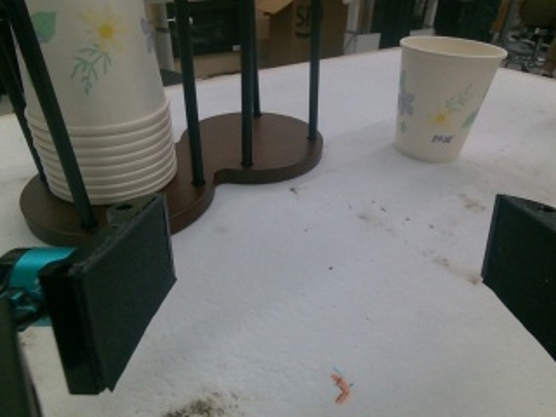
<question>Guess how far the cup is from the lens.</question>
<answer>0.265 meters</answer>
<question>What size is the cup along its longest edge?</question>
<answer>0.102 meters</answer>
<question>Quick check: width of the cup?</question>
<answer>0.060 meters</answer>
